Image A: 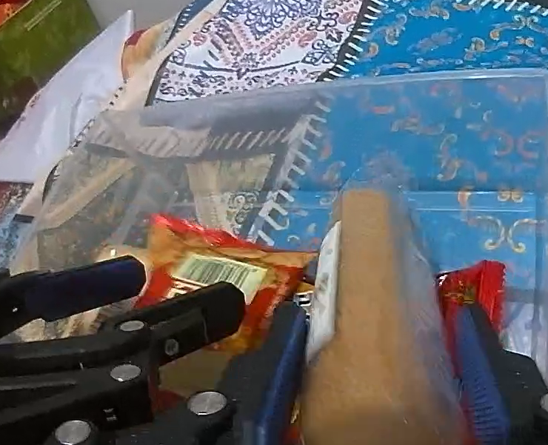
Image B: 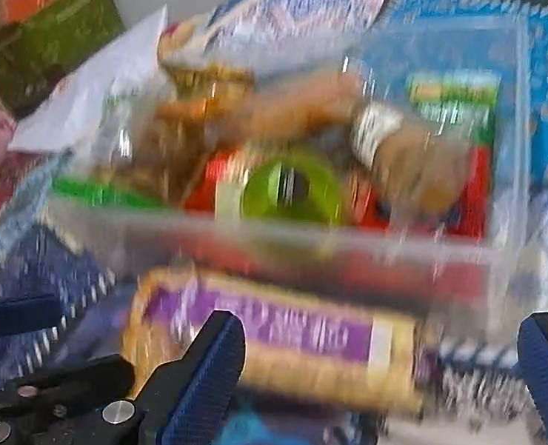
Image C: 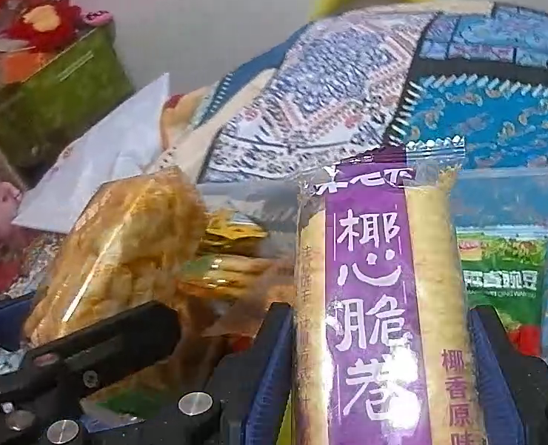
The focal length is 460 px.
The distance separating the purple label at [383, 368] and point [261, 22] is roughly 1.43 metres.
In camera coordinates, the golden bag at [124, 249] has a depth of 0.15 metres.
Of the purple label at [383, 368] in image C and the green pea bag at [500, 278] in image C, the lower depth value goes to the purple label.
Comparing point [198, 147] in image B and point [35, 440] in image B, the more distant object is point [198, 147] in image B.
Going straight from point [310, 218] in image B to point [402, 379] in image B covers 0.07 metres.
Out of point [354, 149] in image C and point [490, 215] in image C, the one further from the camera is point [354, 149] in image C.
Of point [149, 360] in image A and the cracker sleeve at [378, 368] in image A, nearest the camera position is the cracker sleeve at [378, 368] in image A.
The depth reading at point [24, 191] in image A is 0.78 metres.
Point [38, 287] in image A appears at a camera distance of 0.16 metres.
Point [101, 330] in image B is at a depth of 0.26 metres.
